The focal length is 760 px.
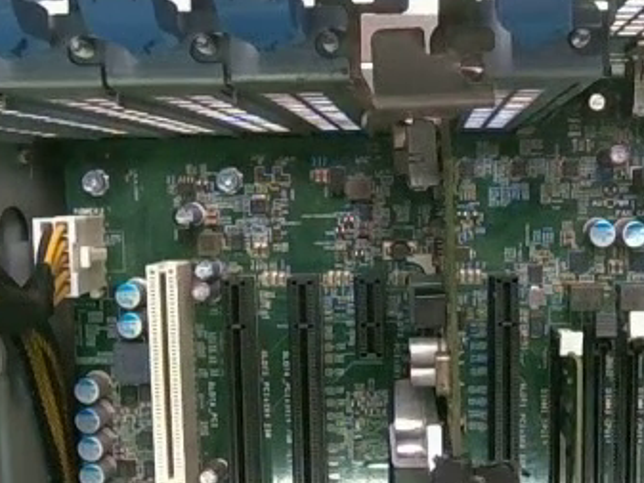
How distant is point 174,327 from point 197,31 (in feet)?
0.409

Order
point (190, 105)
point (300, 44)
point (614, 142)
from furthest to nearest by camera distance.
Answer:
point (614, 142) → point (190, 105) → point (300, 44)

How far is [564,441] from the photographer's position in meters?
0.217

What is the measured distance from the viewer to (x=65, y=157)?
248 millimetres

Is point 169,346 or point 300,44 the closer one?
point 300,44

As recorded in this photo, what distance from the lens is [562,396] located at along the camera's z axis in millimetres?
218

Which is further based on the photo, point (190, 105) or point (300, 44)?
point (190, 105)

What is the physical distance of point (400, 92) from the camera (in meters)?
0.126

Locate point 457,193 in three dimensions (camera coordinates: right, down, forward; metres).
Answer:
(0.042, -0.015, 0.229)

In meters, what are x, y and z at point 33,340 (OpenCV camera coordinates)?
(-0.083, 0.029, 0.230)

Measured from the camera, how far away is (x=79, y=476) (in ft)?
0.815

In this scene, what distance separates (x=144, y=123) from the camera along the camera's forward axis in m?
0.194

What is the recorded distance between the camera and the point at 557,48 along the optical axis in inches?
4.70

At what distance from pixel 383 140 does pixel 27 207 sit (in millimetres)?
109

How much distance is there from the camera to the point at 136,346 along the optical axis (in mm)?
241

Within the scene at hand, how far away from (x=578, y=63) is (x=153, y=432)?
18.4 centimetres

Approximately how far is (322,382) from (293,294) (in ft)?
0.098

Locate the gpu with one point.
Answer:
(446,287)
